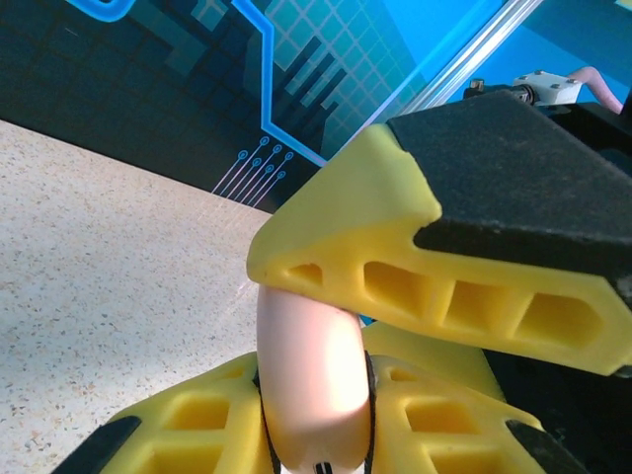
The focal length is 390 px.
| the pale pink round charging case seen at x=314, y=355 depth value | 65mm |
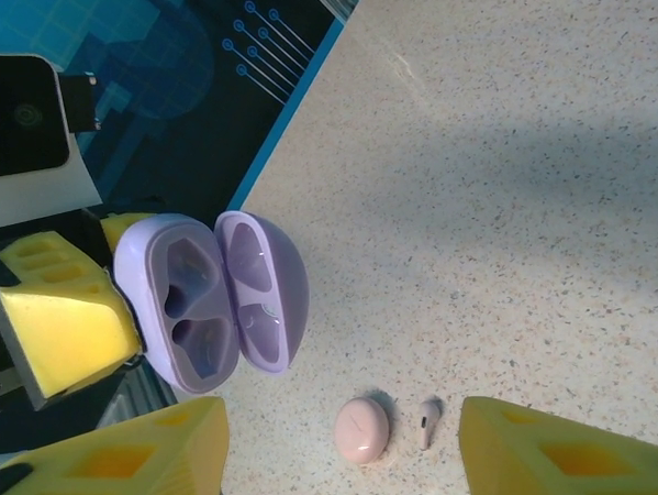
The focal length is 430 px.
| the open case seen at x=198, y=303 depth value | 111mm |
